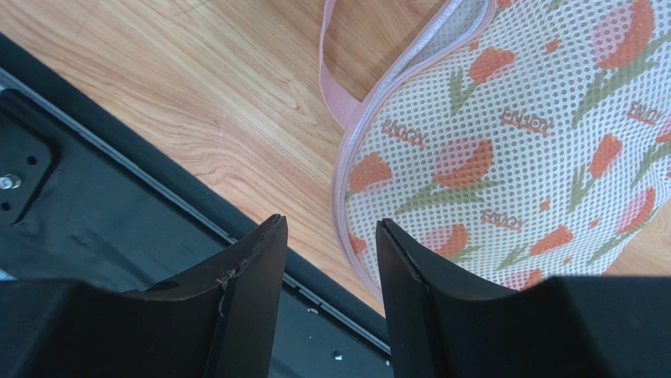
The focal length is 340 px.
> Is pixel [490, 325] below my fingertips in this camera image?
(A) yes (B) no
(A)
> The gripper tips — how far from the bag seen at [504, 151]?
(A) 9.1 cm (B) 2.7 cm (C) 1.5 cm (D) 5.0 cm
(A)
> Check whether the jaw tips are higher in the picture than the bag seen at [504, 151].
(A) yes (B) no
(B)
